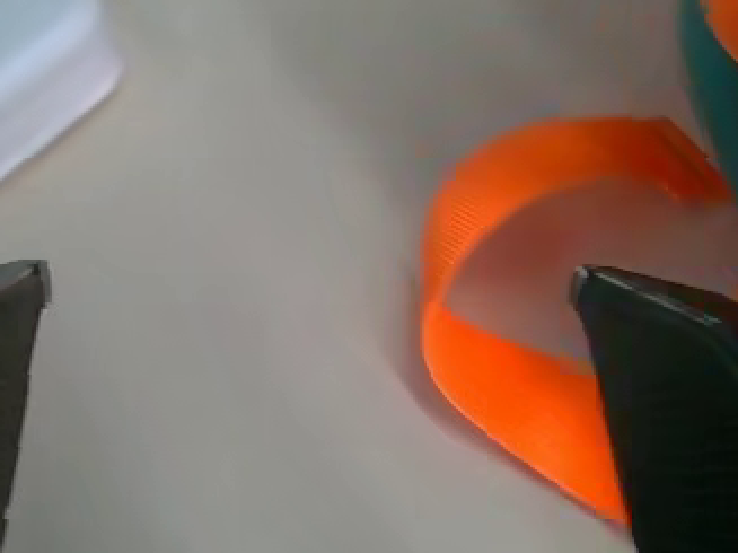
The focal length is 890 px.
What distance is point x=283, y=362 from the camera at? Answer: 189 millimetres
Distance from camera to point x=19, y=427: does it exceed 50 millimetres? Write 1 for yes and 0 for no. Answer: 1
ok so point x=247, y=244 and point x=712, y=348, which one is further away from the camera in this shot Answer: point x=247, y=244
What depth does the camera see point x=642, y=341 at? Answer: 90 millimetres
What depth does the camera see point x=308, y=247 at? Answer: 202 millimetres
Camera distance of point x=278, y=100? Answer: 221 millimetres
